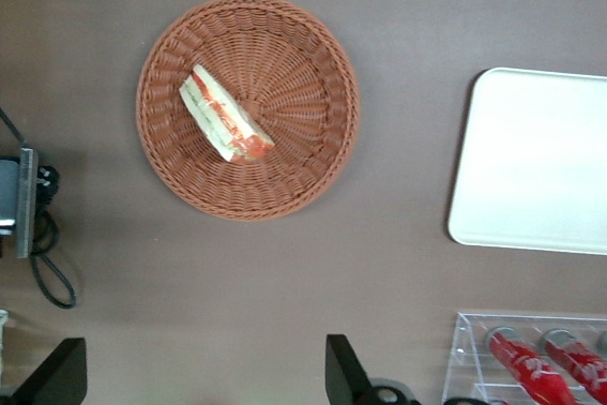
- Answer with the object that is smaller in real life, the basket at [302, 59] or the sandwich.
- the sandwich
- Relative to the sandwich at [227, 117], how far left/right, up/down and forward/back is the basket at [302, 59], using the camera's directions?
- right: 9.6 centimeters; up: 9.0 centimeters; forward: 7.0 centimeters
